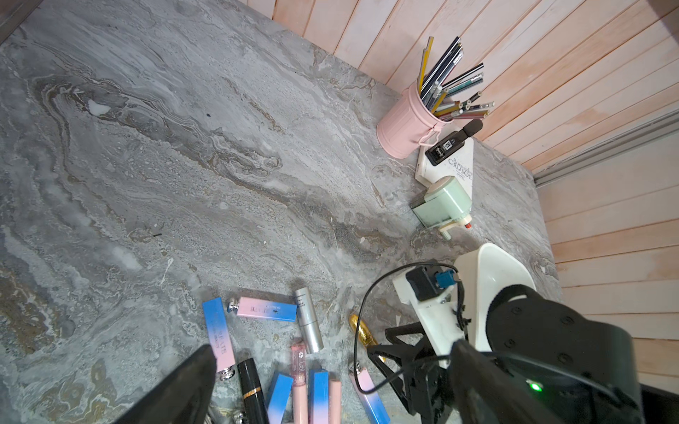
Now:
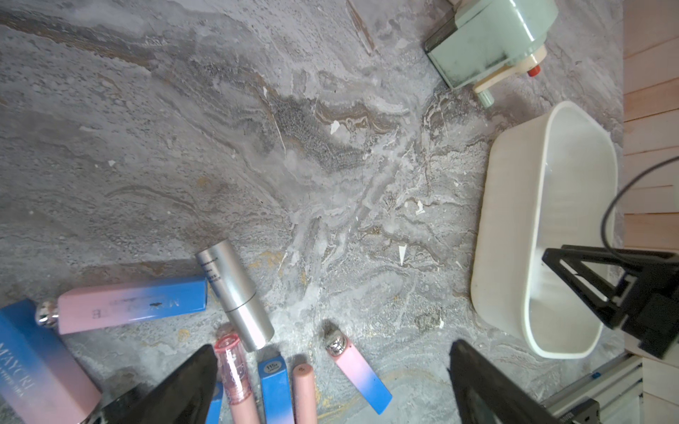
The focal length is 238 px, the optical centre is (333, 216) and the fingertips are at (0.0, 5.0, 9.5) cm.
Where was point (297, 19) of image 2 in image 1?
[349, 189]
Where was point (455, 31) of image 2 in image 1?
[424, 203]
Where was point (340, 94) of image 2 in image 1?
[366, 224]
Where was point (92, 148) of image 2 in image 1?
[259, 235]
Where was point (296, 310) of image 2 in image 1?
[333, 340]
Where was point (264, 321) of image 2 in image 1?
[319, 338]
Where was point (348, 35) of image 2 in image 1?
[372, 197]
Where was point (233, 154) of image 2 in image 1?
[313, 246]
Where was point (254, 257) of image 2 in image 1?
[316, 302]
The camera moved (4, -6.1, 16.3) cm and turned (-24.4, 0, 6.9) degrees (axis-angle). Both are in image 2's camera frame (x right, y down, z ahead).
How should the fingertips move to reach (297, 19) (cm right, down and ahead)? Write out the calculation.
Match in image 1: (349, 189)
Lens distortion: small, but non-square pixels can throw off triangulation
Depth by eye ≈ 19.2 cm
Right of the camera ≈ -2.9 cm
Down from the camera ≈ -15.0 cm
Offset = (right, down, depth) − fingertips = (-2.9, -15.0, 19.2) − (0.0, 5.0, 9.5) = (-2.9, -20.0, 9.7) cm
Between the fingers? no
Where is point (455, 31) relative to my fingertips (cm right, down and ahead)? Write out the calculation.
Match in image 1: (424, 203)
Lens distortion: small, but non-square pixels can throw off triangulation
Depth by eye ≈ 21.1 cm
Right of the camera ≈ 10.8 cm
Down from the camera ≈ -15.5 cm
Offset = (right, down, depth) − fingertips = (10.8, -15.5, 21.1) − (0.0, 5.0, 9.5) = (10.8, -20.5, 11.6) cm
Between the fingers? no
